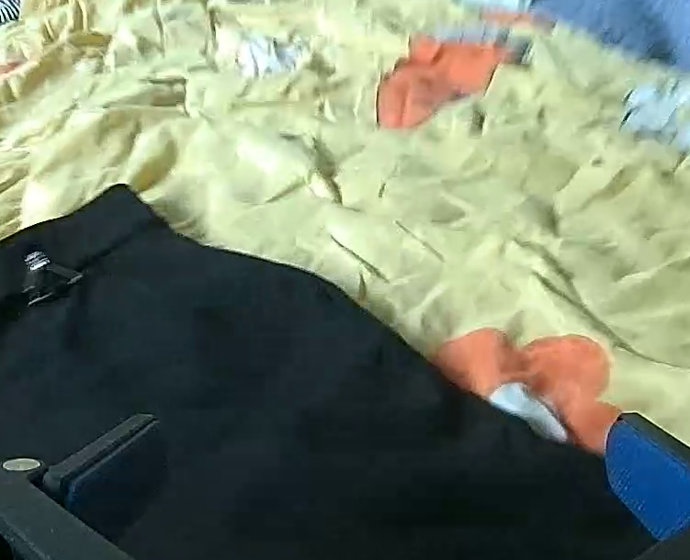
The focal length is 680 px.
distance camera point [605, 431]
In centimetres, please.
About 23.3 cm.
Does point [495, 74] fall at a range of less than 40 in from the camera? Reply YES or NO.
YES
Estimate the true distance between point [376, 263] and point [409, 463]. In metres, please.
My estimate is 0.122 m.
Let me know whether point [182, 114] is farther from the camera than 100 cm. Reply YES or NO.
NO
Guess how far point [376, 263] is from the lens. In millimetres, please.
Roughly 321 mm from the viewpoint.
